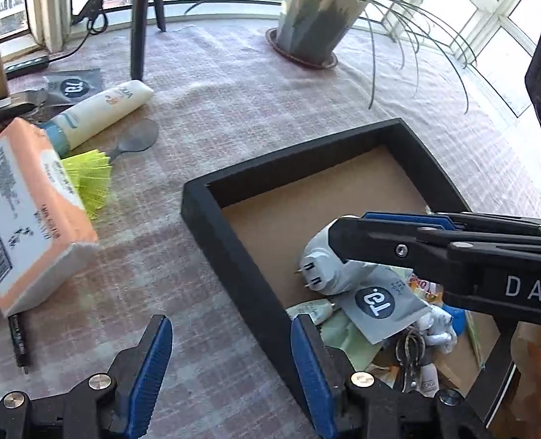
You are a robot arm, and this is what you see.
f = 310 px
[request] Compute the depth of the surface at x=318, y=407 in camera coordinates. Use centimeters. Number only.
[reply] 7.5
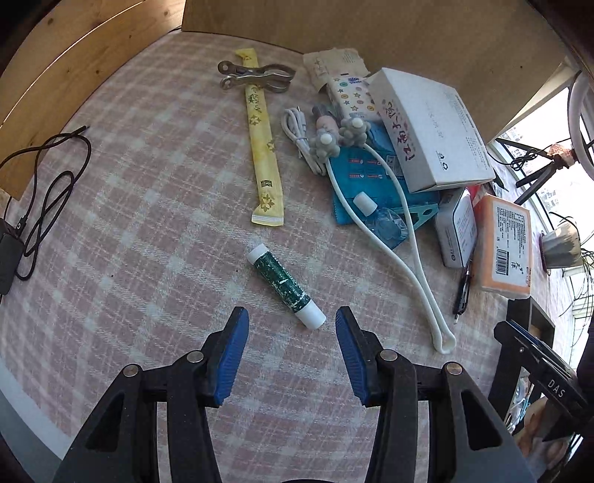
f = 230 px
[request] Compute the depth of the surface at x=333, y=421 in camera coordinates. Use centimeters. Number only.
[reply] 14.8
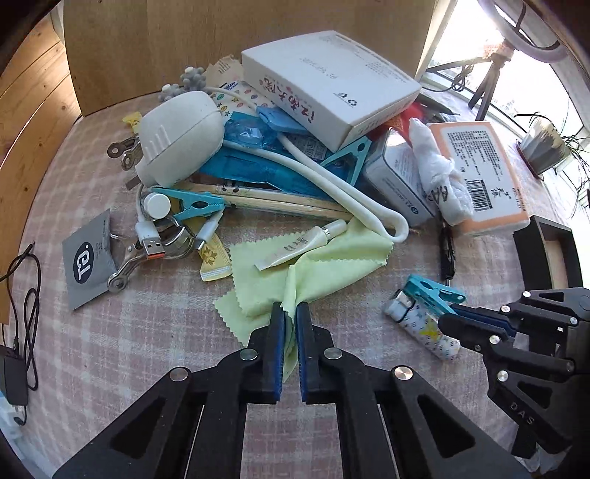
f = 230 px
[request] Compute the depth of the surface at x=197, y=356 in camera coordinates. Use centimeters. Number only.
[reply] 11.7
